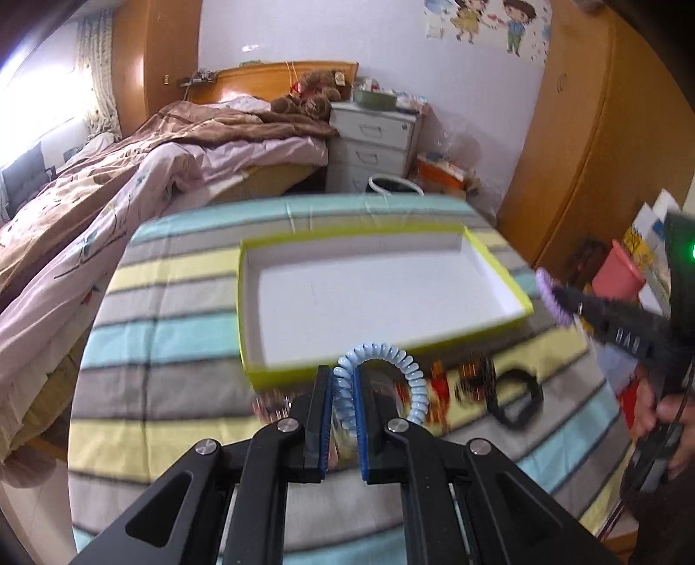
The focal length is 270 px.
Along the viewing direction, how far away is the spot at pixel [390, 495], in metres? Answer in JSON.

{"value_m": 0.145}

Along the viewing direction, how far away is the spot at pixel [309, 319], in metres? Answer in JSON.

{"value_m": 0.237}

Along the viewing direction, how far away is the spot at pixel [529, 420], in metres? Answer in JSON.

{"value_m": 0.184}

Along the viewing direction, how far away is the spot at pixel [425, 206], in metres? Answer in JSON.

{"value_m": 0.417}

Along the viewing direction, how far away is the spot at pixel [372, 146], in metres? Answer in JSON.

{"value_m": 1.081}

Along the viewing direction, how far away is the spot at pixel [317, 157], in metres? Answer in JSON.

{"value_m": 1.051}

